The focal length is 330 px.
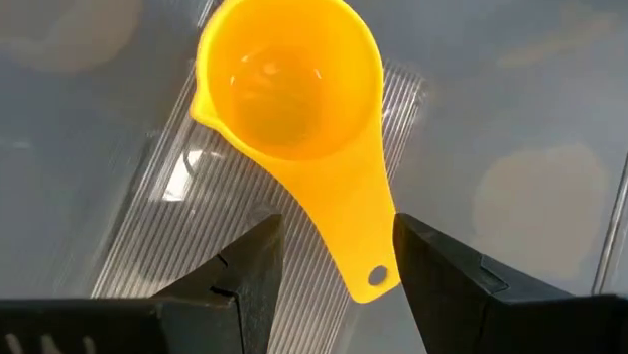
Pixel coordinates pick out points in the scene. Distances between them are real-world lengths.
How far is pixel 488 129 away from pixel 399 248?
5.28 inches

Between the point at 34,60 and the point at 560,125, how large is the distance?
0.29 meters

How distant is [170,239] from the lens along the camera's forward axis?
0.15 metres

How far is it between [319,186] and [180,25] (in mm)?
107

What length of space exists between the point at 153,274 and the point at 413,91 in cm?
16.4

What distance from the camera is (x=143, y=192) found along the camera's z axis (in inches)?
5.92

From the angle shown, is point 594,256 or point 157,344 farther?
point 594,256

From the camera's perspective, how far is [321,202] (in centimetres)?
12.2

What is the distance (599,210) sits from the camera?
21.6cm

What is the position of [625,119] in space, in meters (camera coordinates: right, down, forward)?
(0.215, -0.040, 0.225)

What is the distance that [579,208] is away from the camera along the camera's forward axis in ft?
0.69

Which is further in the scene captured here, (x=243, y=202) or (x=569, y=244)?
(x=569, y=244)

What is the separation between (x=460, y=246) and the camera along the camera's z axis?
0.264ft

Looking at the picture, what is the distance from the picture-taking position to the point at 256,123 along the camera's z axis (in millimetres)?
150

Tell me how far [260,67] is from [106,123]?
7.5 centimetres

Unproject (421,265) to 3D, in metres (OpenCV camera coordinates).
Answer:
(0.028, 0.023, 0.085)

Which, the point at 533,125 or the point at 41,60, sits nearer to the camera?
the point at 41,60

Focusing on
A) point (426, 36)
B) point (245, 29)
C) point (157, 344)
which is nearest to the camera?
point (157, 344)

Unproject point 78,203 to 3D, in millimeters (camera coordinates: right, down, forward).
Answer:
(-105, 12, 145)

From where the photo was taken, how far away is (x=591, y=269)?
21.2 centimetres

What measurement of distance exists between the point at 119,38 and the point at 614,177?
1.013ft

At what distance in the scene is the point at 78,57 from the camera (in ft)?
0.48

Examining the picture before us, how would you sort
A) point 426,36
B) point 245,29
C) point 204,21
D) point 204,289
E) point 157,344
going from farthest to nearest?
1. point 426,36
2. point 204,21
3. point 245,29
4. point 204,289
5. point 157,344
